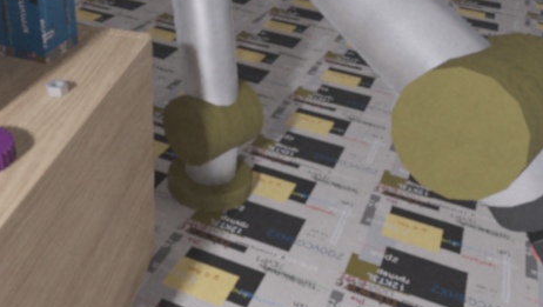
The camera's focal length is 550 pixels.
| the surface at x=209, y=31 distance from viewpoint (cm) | 74.9 |
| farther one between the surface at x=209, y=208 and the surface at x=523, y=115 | surface at x=209, y=208 |
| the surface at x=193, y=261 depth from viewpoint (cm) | 76.5 |
